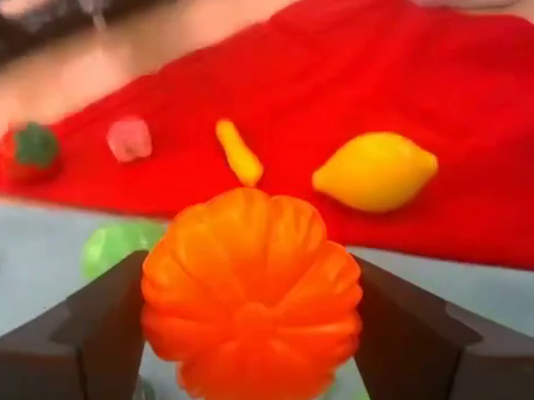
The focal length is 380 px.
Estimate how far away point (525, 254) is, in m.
0.188
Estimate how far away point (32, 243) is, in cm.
26.0
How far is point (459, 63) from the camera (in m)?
0.277
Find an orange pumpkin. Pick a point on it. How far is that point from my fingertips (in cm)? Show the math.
Where the fingertips would meet: at (252, 275), depth ≈ 10.9 cm
Orange pumpkin: at (248, 297), depth ≈ 8.1 cm
Forward = object depth − fingertip depth = 8.1 − 10.9 = -2.8 cm
Right of the fingertips ≈ -0.3 cm
Down from the fingertips ≈ 0.0 cm
Distance = √(forward² + right² + down²) = √((-2.8)² + (-0.3)² + 0.0²) = 2.8 cm
